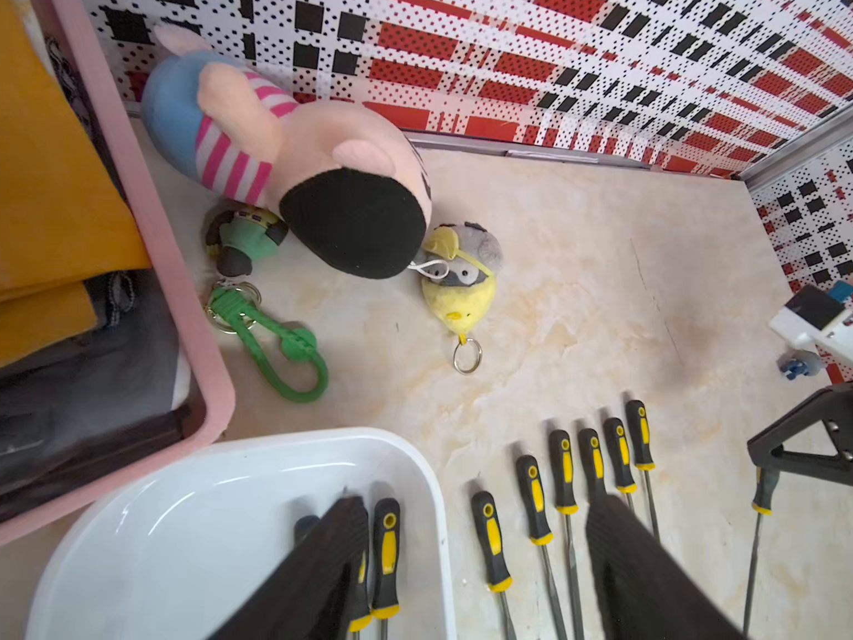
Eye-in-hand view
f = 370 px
### What is the projected distance from the fingertips to the green keychain at (228, 304) along the approach direction? No need to be exact.
Estimated 0.15 meters.

### Left or right: which way must the jaws travel to line up with the yellow plush keychain at (460, 258)?
Hmm, left.

### Relative to the TCP, is the green keychain at (228, 304) off to the right?
Nope.

### I need the approach-axis distance from the fingertips to the yellow plush keychain at (460, 258). No need to be exact.
0.21 meters in the pointing direction.

